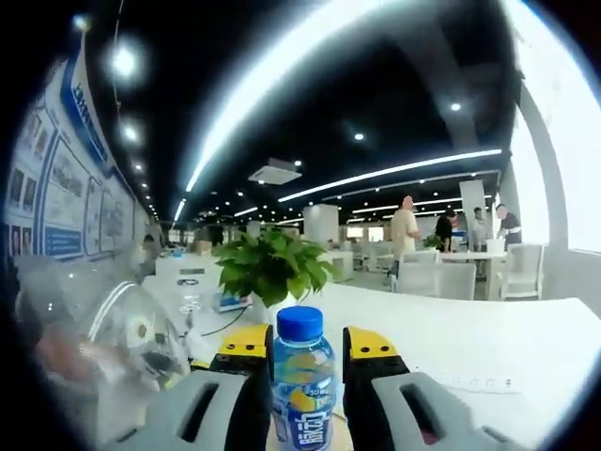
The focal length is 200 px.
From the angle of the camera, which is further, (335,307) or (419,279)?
(419,279)

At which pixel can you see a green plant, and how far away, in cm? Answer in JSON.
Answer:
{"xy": [270, 268], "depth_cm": 52.8}

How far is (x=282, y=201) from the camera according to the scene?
5.378 metres

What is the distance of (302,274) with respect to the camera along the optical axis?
0.523 m

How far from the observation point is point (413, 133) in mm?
2561

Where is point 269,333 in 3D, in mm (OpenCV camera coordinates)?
(-22, 57, 99)

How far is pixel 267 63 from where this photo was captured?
1.497 metres

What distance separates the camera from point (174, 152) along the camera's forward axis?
2.863 m

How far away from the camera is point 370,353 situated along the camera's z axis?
0.230ft

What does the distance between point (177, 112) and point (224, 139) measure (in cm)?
102.6

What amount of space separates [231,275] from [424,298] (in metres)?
0.843

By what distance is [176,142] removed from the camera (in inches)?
102.60

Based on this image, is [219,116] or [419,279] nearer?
[419,279]

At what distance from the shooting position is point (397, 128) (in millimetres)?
2527

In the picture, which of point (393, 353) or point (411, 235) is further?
point (411, 235)

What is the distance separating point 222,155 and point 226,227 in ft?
7.686

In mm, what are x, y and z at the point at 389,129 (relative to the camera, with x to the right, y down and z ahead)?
(1237, -1572, 2585)

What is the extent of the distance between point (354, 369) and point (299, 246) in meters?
0.512
